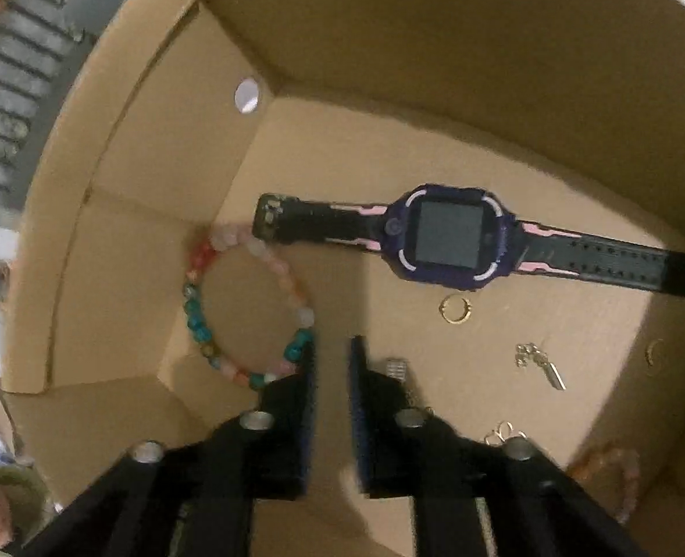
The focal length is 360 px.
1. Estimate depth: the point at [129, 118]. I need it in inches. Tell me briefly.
Looking through the camera, the point at [129, 118] is about 4.8 in away.
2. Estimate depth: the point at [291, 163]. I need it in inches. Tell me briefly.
Looking through the camera, the point at [291, 163] is about 7.2 in away.
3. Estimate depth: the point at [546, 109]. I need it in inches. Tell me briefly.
Looking through the camera, the point at [546, 109] is about 4.1 in away.
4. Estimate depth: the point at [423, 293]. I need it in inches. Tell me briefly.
Looking through the camera, the point at [423, 293] is about 6.1 in away.
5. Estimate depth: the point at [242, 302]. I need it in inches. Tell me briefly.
Looking through the camera, the point at [242, 302] is about 7.4 in away.
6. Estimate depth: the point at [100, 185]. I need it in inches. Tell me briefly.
Looking through the camera, the point at [100, 185] is about 4.9 in away.
